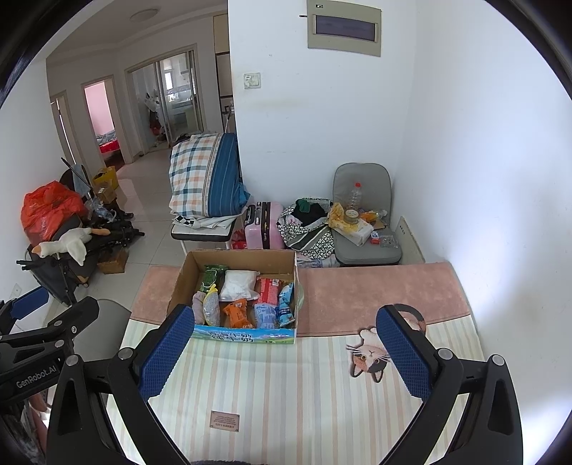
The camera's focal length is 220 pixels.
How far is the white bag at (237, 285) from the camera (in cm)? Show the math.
Physical size ~ 9.3 cm
Edge pixels: (223, 285), (254, 286)
Size in the image = sqrt((254 - 223)**2 + (286 - 285)**2) = 31 px
Distance = focal length * physical size / size in the image = 220 * 9.3 / 31 = 66.0 cm
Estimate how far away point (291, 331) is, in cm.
47.6
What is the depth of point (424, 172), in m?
0.906
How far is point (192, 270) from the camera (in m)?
0.665
